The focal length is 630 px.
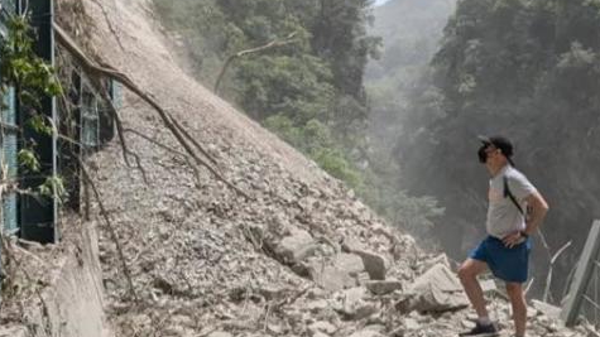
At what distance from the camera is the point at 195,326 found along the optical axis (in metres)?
4.41

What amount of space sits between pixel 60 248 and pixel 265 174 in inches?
141

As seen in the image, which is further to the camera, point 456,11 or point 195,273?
point 456,11

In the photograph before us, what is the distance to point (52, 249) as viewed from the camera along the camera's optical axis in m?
3.56

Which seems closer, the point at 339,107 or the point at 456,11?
the point at 339,107

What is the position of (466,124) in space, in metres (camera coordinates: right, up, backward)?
(9.92, 2.62, -36.90)

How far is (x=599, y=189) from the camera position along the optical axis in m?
31.1

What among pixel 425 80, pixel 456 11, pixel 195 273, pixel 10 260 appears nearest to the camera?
pixel 10 260

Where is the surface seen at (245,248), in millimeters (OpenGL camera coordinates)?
(-474, -703, -5586)

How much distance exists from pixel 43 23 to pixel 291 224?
3213 mm

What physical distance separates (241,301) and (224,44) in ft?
74.7

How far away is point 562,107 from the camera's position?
3279cm

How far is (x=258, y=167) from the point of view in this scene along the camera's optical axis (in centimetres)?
712

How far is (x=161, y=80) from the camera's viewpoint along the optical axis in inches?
340

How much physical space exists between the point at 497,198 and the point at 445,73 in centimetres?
3739

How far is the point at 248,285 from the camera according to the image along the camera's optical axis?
5064mm

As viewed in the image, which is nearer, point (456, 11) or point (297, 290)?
point (297, 290)

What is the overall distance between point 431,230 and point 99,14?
2892cm

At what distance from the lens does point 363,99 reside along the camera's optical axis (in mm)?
36828

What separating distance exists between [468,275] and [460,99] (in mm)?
34711

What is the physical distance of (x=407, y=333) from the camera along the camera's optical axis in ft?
14.4

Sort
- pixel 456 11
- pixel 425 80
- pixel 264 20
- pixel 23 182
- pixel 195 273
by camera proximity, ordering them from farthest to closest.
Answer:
pixel 425 80 > pixel 456 11 > pixel 264 20 > pixel 195 273 > pixel 23 182

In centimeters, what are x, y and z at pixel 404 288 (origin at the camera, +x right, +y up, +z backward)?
(88, -100, -523)
